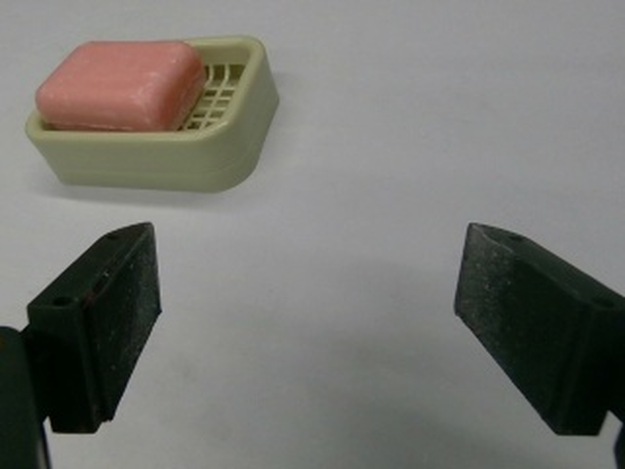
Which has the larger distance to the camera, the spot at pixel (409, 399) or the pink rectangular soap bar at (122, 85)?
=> The pink rectangular soap bar at (122, 85)
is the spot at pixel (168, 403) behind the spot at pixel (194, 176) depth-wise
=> No
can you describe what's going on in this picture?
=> a pink bar of soap sits in a pale green-beige dish with a grid bottom, on a plain light grey surface. two dark gripper fingers reach in from the left and right sides, spread apart with nothing between them.
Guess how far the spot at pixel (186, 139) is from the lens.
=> About 183 mm
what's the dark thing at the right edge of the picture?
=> a gripper finger
